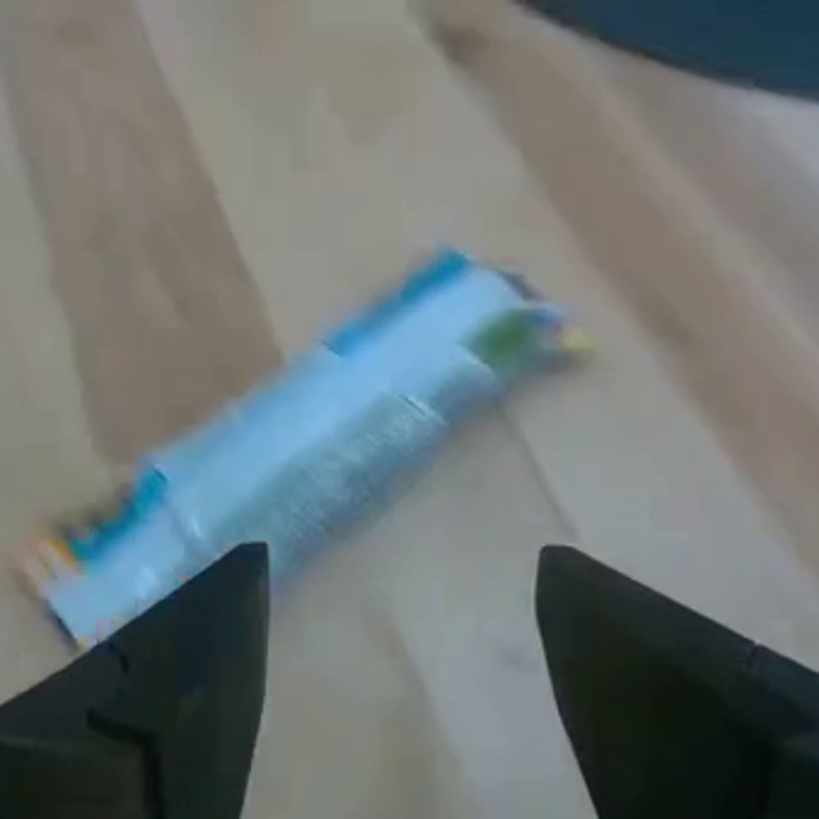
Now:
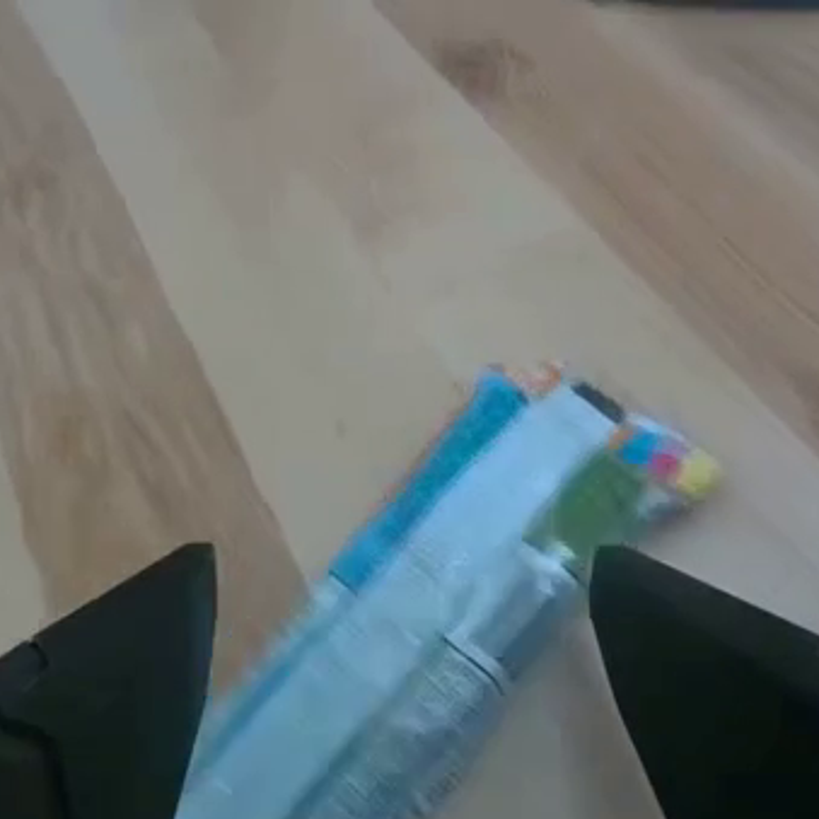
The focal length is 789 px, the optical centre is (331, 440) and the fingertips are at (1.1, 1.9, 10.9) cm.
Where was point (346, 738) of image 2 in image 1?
[327, 436]
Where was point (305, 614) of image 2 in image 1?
[302, 362]
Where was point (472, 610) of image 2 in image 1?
[421, 382]
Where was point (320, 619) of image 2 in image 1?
[313, 366]
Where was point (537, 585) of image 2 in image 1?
[466, 374]
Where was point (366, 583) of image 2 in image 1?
[348, 351]
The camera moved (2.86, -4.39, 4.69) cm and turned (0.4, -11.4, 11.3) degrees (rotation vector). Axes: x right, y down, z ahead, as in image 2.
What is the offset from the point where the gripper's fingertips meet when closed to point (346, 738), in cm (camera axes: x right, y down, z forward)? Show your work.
In image 1: (327, 436)
Lens distortion: small
With the camera's turn undone = (327, 436) rotated by (-0.4, 11.4, -11.3) degrees = (485, 427)
Shift in y = 427 - 738 = -311 px
Pixels from centre = 427 - 440 = -13 px
Depth = (focal length · move down - pixels from centre · move ahead) / shift = (789 · (-4.39) - (-13) · 4.69) / (-311) = (-3463.71 - (-60.97)) / (-311) = -3402.74 / (-311) = 10.9 cm
Right of the camera = (x - centre x) · depth / focal length = (346 - 331) · 10.9 / 789 = 0.2 cm
Down from the camera = (y - centre y) · depth / focal length = (738 - 440) · 10.9 / 789 = 4.1 cm
Offset = (right, down, depth) - fingertips = (0.2, 4.1, 10.9) - (1.1, 1.9, 10.9) = (-0.9, 2.2, 0.0) cm
Would the fingertips close on that exact spot? no
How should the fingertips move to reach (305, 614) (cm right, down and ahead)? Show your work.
In image 1: (302, 362)
Lens distortion: small
With the camera's turn undone = (302, 362) rotated by (-0.4, 11.4, -11.3) degrees = (445, 358)
Shift in y = 358 - 614 = -256 px
Pixels from centre = 358 - 440 = -82 px
Depth = (focal length · move down - pixels from centre · move ahead) / shift = (789 · (-4.39) - (-82) · 4.69) / (-256) = (-3463.71 - (-384.58)) / (-256) = -3079.13 / (-256) = 12.0 cm
Right of the camera = (x - centre x) · depth / focal length = (305 - 331) · 12.0 / 789 = -0.4 cm
Down from the camera = (y - centre y) · depth / focal length = (614 - 440) · 12.0 / 789 = 2.6 cm
Offset = (right, down, depth) - fingertips = (-0.4, 2.6, 12.0) - (1.1, 1.9, 10.9) = (-1.5, 0.7, 1.1) cm
Would the fingertips close on that exact spot? maybe
